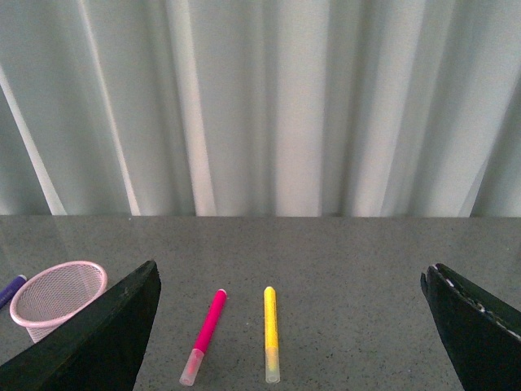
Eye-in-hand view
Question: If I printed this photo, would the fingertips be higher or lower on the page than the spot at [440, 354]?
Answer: Higher.

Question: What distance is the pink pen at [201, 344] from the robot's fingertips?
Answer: About 33.2 centimeters.

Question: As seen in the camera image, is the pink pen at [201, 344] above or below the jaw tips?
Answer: Below.

